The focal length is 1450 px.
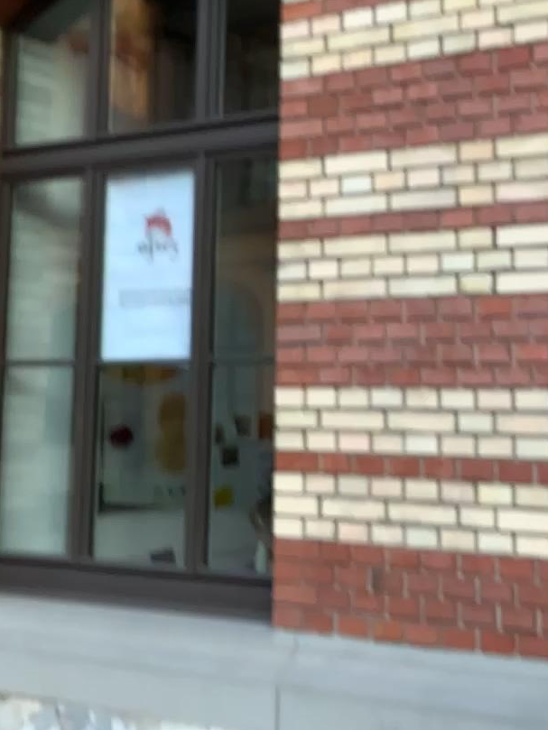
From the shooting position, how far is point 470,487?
4460 millimetres

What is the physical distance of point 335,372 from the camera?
4760 millimetres

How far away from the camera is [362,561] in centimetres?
468

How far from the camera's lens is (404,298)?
461cm

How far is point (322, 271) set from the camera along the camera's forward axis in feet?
15.8

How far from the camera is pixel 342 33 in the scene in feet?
15.7

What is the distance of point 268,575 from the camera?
493cm

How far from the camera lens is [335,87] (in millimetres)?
4801

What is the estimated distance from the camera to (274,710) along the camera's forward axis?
472 centimetres
